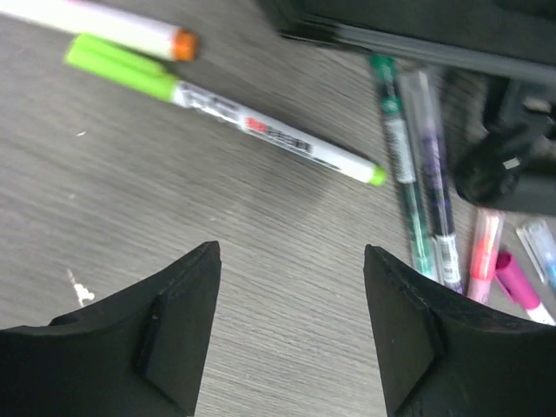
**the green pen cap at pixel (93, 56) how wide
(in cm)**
1.2 cm or so.

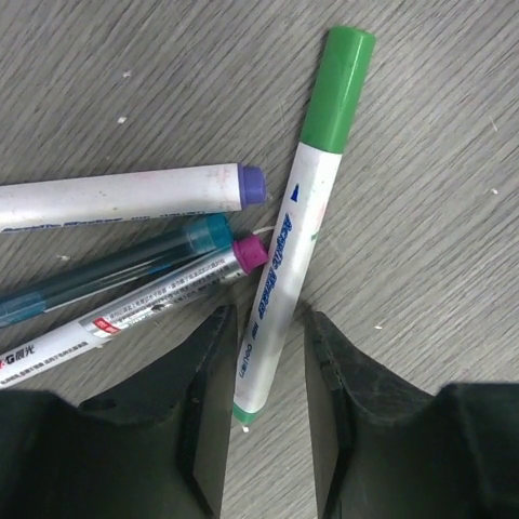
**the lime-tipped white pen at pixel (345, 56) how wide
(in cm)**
1.2 cm or so.

